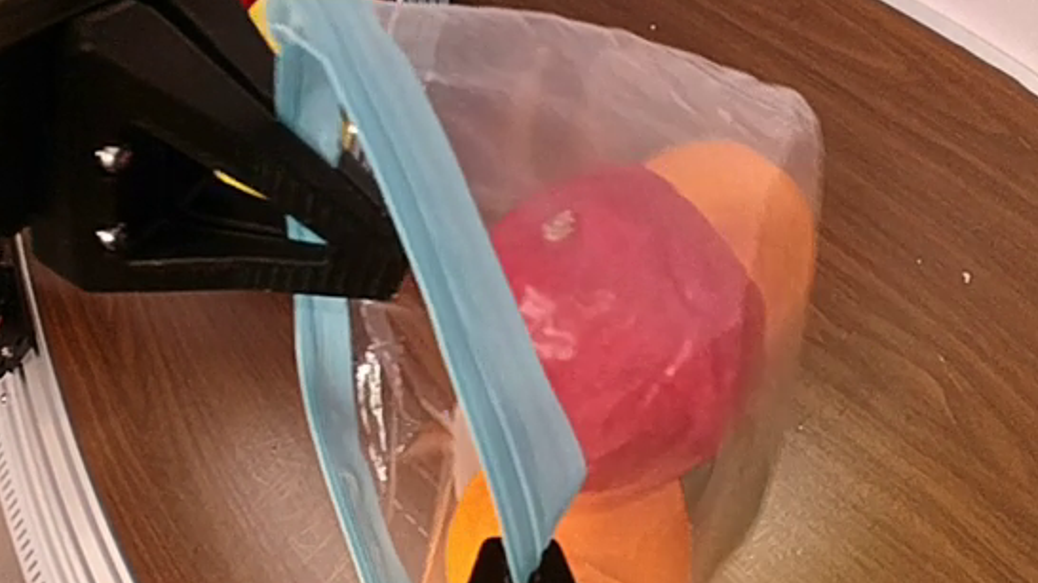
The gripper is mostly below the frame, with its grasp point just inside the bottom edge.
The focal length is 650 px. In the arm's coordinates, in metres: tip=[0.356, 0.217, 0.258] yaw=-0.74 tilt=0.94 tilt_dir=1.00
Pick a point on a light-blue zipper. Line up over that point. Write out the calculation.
Light-blue zipper: pixel (516, 445)
Spot straight below the gripper: (642, 552)
Gap right in the picture: about 0.004 m
Gap up in the picture: about 0.017 m
Picture right, in the arm's axes = (cos(yaw), sin(yaw)) = (cos(-0.74), sin(-0.74)) = (0.738, -0.674)
Picture up, in the arm's axes = (-sin(yaw), cos(yaw)) = (0.674, 0.738)
Move = gap right * picture right + gap up * picture up = 0.004 * (0.738, -0.674) + 0.017 * (0.674, 0.738) = (0.014, 0.010) m
Goal = tip + move = (0.356, 0.217) + (0.014, 0.010) = (0.370, 0.227) m
Distance to move = sqrt(0.014^2 + 0.010^2) = 0.017 m
Lined up before moving (within 0.02 m)? 0.017 < 0.02, so yes
